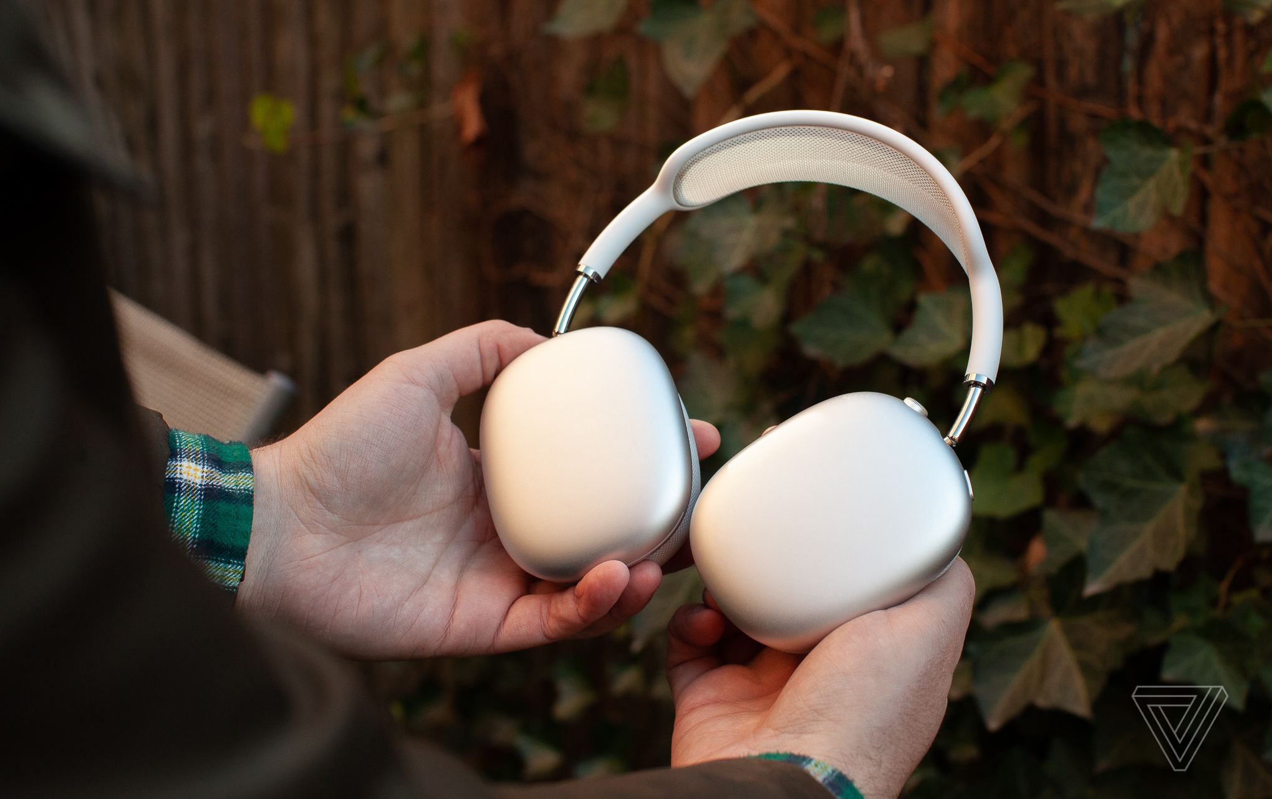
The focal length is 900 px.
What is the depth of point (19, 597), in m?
0.131
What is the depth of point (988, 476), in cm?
46.9
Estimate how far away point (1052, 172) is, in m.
0.494
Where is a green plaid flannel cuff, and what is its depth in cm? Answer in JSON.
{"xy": [210, 503], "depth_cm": 34.3}
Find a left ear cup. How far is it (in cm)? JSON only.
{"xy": [588, 454], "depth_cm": 31.5}
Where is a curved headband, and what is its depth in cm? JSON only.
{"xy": [820, 164], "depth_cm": 35.2}
